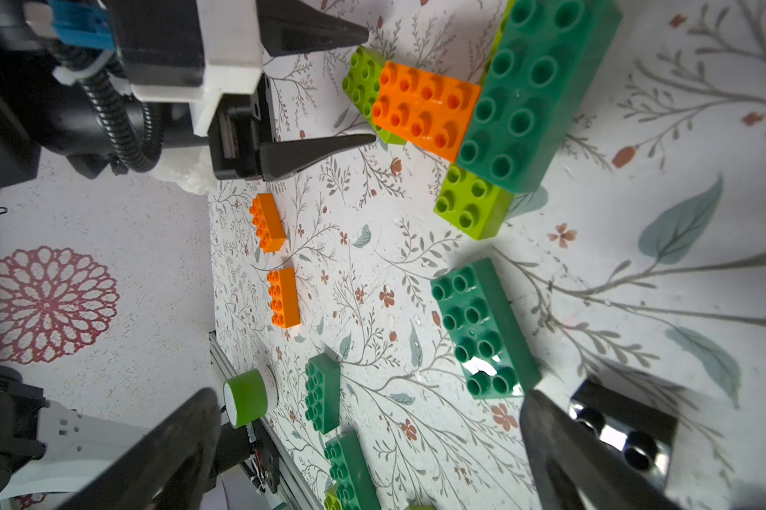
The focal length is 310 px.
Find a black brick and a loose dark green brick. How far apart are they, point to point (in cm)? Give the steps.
Black brick: pixel (620, 431), depth ≈ 12.0 cm
Loose dark green brick: pixel (482, 327), depth ≈ 16.1 cm
Offset across the image ≈ 4.7 cm
Depth offset = 16.1 − 12.0 = 4.1 cm
Total distance = √(offset across the image² + depth offset²) = √(4.7² + 4.1²) = 6.2 cm
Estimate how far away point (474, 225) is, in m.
0.148
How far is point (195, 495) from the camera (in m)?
0.084
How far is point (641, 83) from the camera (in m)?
0.118
